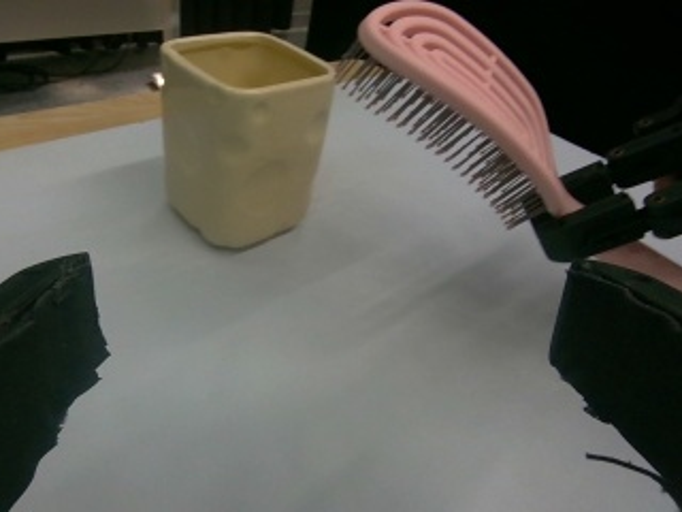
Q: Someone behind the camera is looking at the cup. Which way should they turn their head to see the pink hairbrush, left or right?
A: right
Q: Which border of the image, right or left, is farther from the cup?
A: right
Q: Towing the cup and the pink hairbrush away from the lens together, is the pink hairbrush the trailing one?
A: yes
